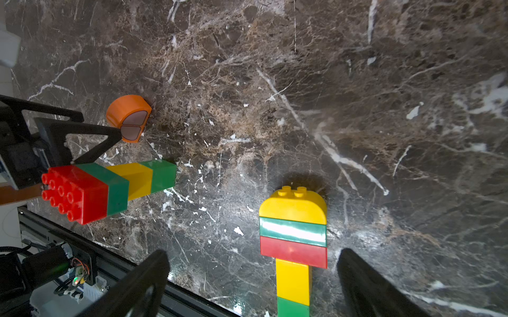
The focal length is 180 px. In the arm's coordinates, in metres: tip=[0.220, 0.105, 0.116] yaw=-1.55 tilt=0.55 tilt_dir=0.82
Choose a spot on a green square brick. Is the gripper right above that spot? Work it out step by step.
Green square brick: pixel (117, 183)
Where the gripper would land: (288, 208)
Offset right in the picture ≈ -0.160 m
Offset up in the picture ≈ 0.018 m
Picture right, in the arm's axes = (cos(yaw), sin(yaw)) = (cos(-1.55), sin(-1.55)) = (0.021, -1.000)
Picture up, in the arm's axes = (-sin(yaw), cos(yaw)) = (1.000, 0.021)
Move = offset right · picture right + offset up · picture up = -0.160 · (0.021, -1.000) + 0.018 · (1.000, 0.021) = (0.015, 0.160) m
Goal = tip + move = (0.220, 0.105) + (0.015, 0.160) = (0.235, 0.265) m
Distance to move = √(0.015² + 0.160²) = 0.161 m
Lined up (within 0.02 m)? 0.161 ≥ 0.02, so no
